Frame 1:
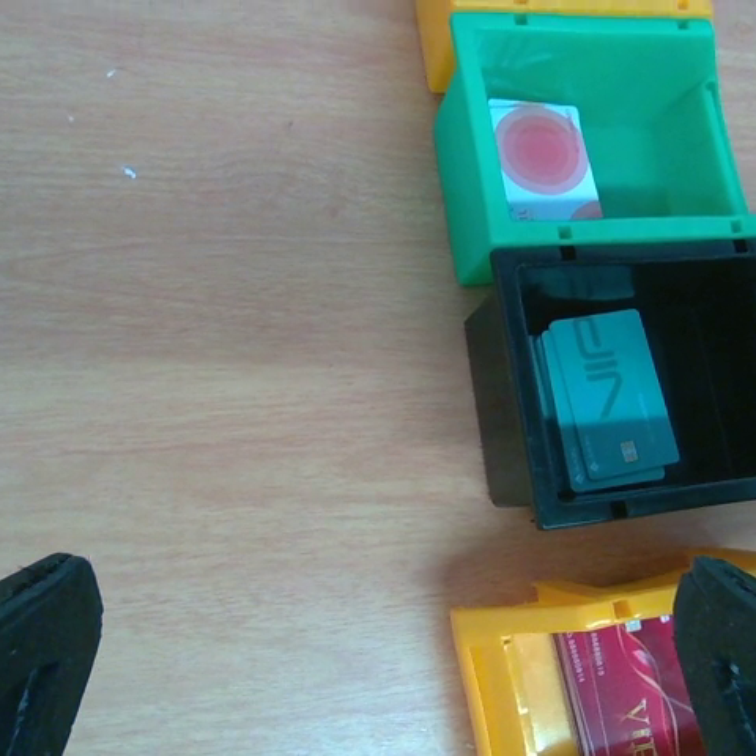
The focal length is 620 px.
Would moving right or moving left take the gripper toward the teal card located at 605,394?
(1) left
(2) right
(2) right
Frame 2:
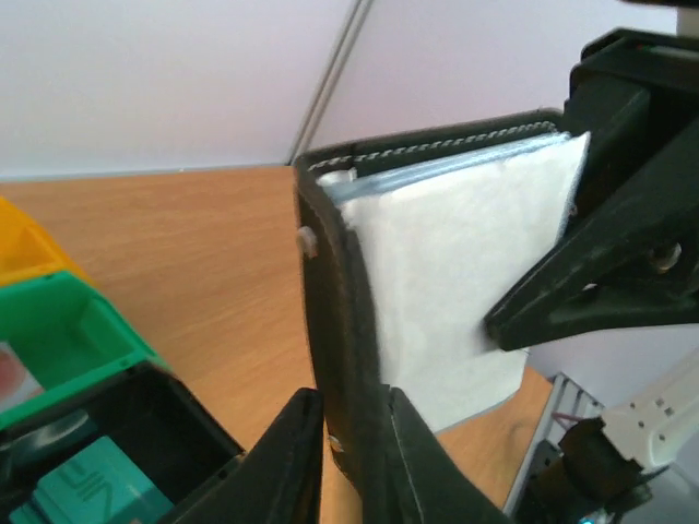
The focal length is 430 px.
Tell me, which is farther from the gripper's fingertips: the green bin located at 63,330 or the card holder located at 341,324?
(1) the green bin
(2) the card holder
(1) the green bin
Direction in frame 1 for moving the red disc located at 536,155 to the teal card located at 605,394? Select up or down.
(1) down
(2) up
(1) down
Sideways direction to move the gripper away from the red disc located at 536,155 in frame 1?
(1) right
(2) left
(2) left
